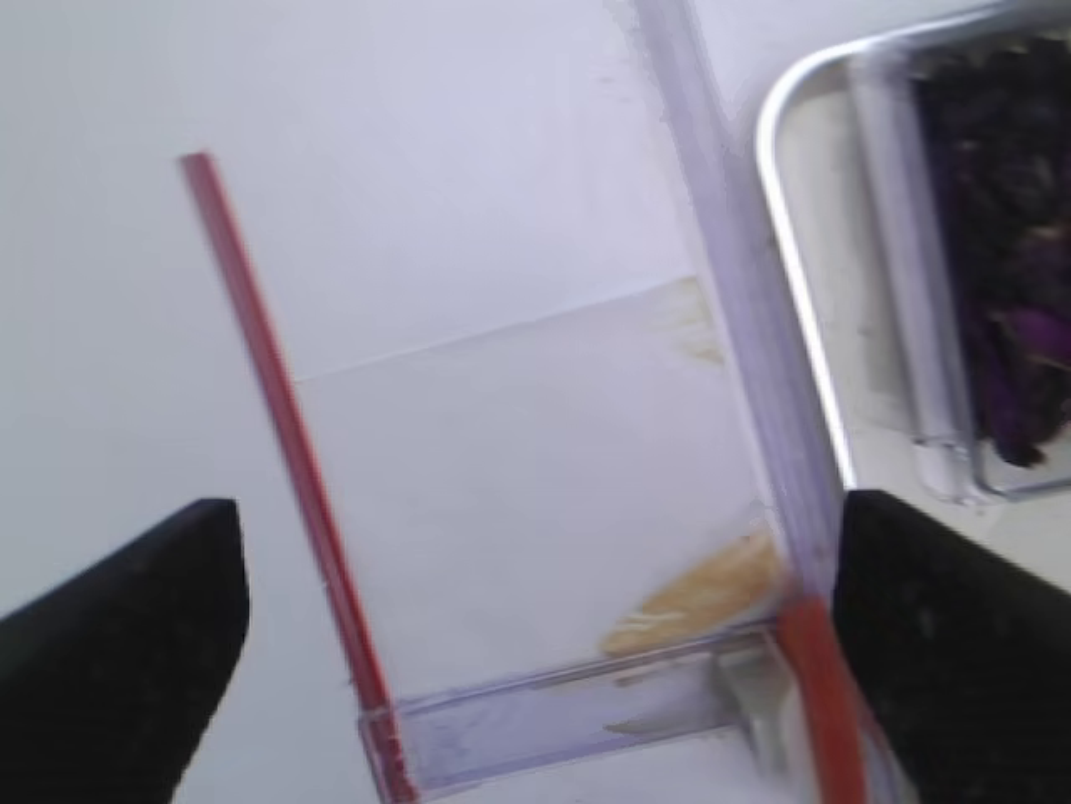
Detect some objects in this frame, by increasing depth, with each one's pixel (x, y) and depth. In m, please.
1. clear plastic box: [882, 69]; 0.262 m
2. white plastic tray: [810, 161]; 0.278 m
3. red stick: [203, 178]; 0.284 m
4. red plastic part: [805, 633]; 0.285 m

